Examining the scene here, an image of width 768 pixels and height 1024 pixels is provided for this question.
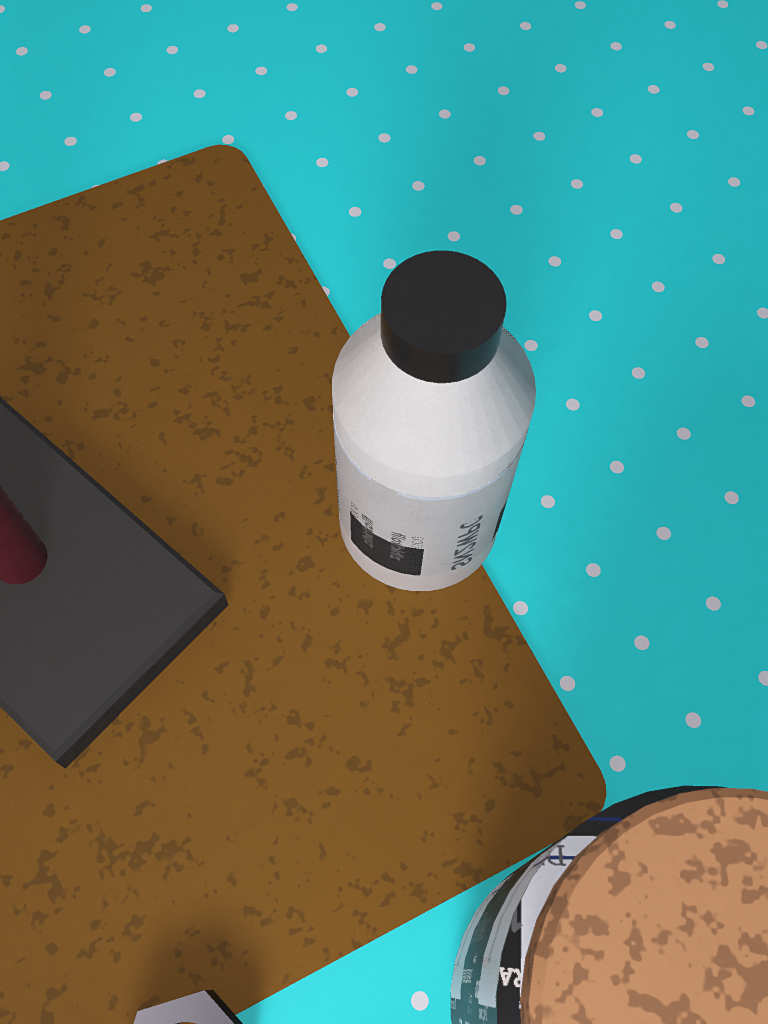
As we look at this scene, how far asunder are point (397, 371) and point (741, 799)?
12.7 cm

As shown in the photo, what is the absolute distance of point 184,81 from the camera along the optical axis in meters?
0.444

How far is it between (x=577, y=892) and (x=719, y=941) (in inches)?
0.99

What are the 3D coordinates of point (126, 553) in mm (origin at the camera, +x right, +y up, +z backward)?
(-84, -14, -333)

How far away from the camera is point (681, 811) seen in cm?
18.4

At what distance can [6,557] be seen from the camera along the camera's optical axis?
0.309 meters

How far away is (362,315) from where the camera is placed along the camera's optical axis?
1.295 feet

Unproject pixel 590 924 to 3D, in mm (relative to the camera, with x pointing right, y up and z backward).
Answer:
(36, -71, -176)

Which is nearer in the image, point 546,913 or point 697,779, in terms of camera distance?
point 546,913

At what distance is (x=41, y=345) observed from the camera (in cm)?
38.3

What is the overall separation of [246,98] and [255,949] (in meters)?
0.340

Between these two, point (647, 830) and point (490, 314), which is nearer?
point (647, 830)

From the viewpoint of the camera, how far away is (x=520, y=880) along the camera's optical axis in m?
0.222

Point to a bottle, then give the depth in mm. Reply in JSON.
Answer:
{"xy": [429, 423], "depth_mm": 257}

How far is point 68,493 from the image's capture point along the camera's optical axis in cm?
34.2

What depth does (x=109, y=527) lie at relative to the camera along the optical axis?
33.7cm

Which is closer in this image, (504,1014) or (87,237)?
(504,1014)

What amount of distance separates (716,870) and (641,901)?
0.015m
